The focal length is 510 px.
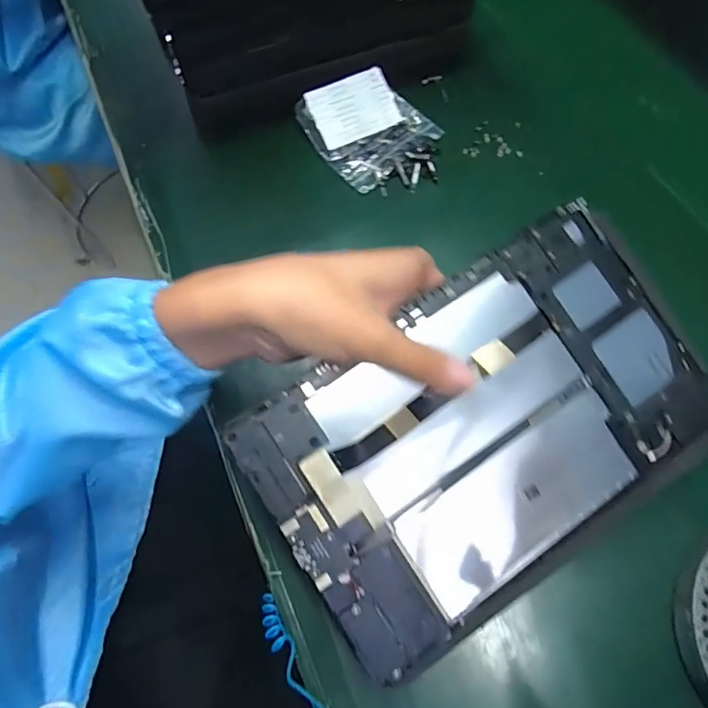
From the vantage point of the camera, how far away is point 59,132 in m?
0.857

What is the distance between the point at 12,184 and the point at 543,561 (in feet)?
5.243

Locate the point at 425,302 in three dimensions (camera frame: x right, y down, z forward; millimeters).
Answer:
(40, -29, 278)

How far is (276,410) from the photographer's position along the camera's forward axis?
26.6 cm

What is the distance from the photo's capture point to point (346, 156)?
0.416 meters

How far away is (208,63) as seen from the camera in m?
0.385

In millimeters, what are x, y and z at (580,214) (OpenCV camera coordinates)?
(132, -82, 286)

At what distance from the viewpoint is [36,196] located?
54.77 inches

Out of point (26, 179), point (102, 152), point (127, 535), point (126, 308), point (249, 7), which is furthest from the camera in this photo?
point (26, 179)

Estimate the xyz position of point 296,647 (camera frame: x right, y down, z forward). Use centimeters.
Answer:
(-3.1, 16.1, 29.3)

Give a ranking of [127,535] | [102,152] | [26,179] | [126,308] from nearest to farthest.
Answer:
[126,308] < [127,535] < [102,152] < [26,179]

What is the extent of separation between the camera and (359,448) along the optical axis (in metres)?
0.267

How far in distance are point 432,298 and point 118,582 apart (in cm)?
29.9

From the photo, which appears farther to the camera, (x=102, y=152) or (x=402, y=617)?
(x=102, y=152)

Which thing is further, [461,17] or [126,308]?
[461,17]

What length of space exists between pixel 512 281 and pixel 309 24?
0.263m

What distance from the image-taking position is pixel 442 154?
42.2cm

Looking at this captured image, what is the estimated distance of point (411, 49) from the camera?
1.392ft

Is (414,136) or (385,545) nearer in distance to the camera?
(385,545)

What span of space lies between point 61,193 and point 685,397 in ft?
5.155

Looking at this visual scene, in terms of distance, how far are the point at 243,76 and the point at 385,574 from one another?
37.4 centimetres

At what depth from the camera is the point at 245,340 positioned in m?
0.258

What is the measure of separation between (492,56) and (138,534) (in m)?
0.511
